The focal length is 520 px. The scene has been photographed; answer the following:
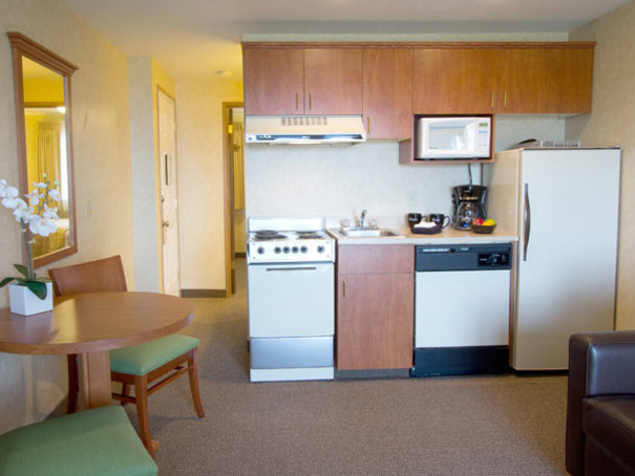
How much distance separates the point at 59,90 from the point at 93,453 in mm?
2137

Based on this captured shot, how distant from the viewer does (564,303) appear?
347 cm

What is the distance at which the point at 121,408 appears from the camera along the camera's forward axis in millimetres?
1880

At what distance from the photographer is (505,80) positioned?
3638 millimetres

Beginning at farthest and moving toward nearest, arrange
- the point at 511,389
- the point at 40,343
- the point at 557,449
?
1. the point at 511,389
2. the point at 557,449
3. the point at 40,343

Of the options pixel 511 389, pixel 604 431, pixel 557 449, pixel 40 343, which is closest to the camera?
pixel 40 343

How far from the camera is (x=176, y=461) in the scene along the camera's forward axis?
242 cm

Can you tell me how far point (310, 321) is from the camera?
11.1ft

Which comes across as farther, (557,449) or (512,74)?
(512,74)

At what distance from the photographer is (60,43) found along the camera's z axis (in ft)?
9.65

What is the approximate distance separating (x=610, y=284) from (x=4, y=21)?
3783 mm

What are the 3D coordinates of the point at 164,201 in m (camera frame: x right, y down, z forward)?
(-1.46, -0.35, 4.84)

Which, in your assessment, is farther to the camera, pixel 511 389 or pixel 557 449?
pixel 511 389

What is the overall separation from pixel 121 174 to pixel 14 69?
1790mm

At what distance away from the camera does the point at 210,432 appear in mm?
2717

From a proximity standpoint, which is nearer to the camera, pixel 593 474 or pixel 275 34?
pixel 593 474

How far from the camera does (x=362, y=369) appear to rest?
136 inches

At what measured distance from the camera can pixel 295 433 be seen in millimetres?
2724

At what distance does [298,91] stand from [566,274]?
7.01 feet

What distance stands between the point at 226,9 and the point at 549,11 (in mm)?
2101

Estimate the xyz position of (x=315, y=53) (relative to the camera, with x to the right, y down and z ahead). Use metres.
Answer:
(-0.02, -1.26, 3.50)

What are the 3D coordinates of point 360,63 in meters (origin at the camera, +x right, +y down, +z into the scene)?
(0.29, -1.20, 3.54)

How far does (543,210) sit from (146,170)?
10.3ft
